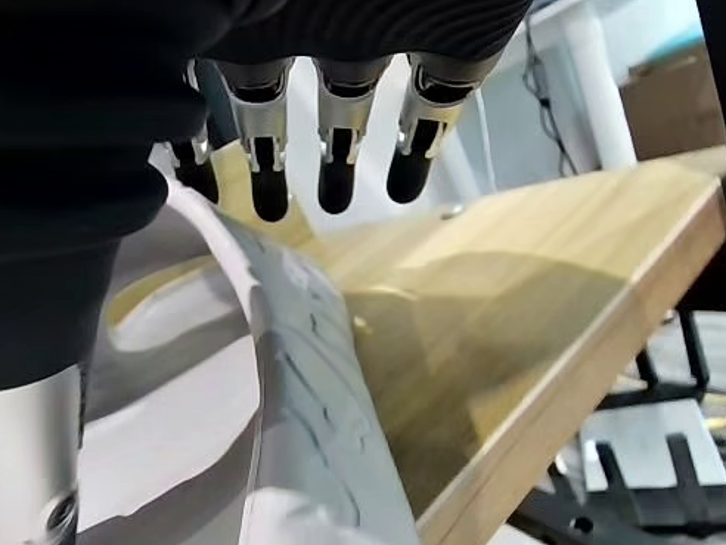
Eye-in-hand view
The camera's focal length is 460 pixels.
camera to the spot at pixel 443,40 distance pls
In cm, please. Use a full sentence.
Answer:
The distance between the lens and the spot at pixel 443,40 is 9.4 centimeters.
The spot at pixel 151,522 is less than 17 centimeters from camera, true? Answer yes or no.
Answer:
yes
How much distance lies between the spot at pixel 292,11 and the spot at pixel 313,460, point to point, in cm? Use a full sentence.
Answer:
The actual distance between the spot at pixel 292,11 and the spot at pixel 313,460 is close to 7.0 centimeters.
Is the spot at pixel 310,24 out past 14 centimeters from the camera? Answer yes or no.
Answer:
no
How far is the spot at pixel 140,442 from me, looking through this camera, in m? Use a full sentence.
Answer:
The spot at pixel 140,442 has a depth from the camera of 0.128 meters.
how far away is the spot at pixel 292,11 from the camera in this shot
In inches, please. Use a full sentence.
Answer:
In this image, the depth of the spot at pixel 292,11 is roughly 3.0 inches.
